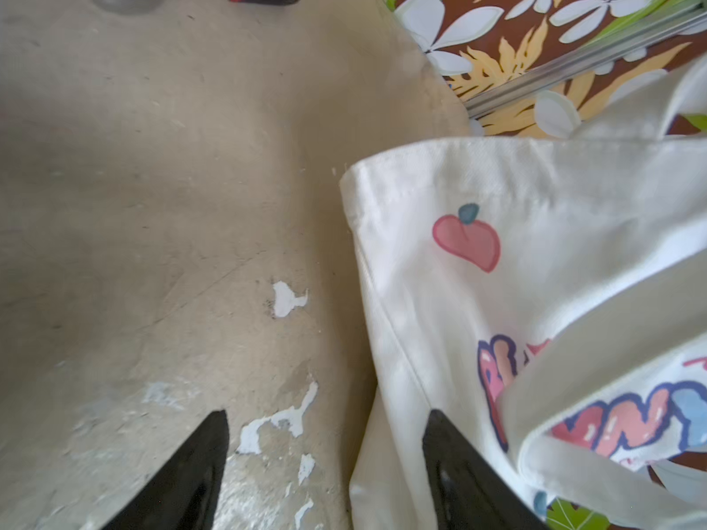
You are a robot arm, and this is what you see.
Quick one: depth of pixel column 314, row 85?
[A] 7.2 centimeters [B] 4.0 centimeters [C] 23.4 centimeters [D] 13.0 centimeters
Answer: C
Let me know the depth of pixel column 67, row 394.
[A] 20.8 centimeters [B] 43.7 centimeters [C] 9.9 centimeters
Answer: C
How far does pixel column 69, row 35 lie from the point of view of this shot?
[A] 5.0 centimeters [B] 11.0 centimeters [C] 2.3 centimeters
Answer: B
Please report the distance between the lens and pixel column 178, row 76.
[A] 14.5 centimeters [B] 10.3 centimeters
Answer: A
